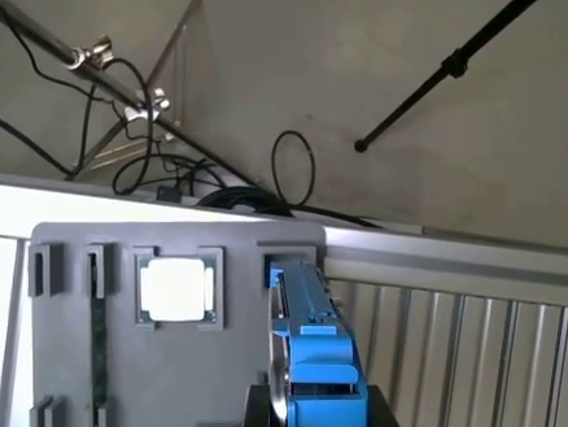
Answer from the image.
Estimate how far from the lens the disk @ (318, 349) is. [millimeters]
Estimated at 125 mm.
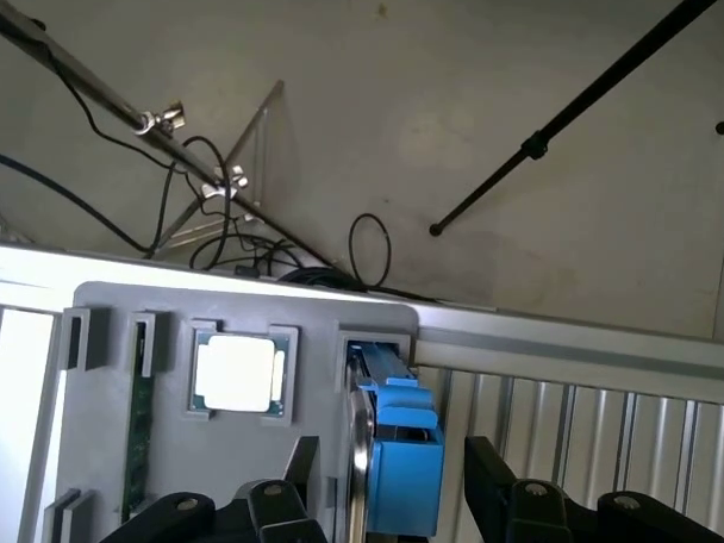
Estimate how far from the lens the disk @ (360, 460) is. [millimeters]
Estimated at 140 mm.
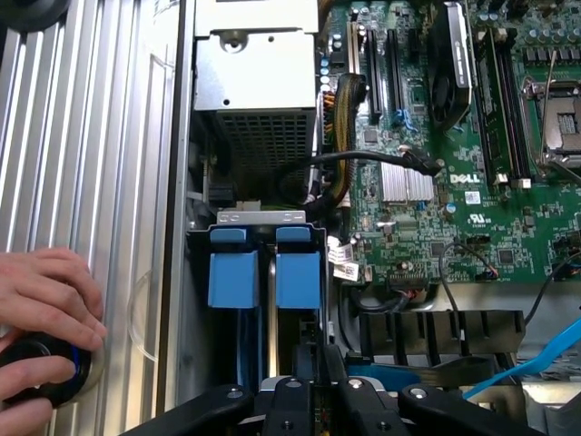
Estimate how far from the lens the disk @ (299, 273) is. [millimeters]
Estimated at 173 mm.
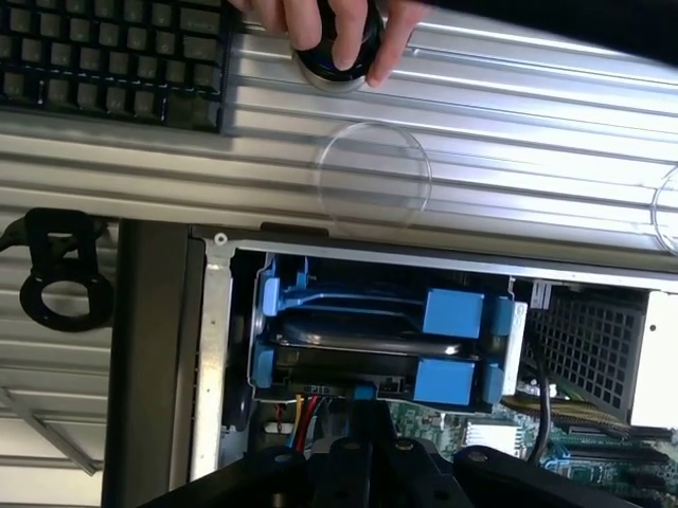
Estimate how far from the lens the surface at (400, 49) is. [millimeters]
Estimated at 288 mm.
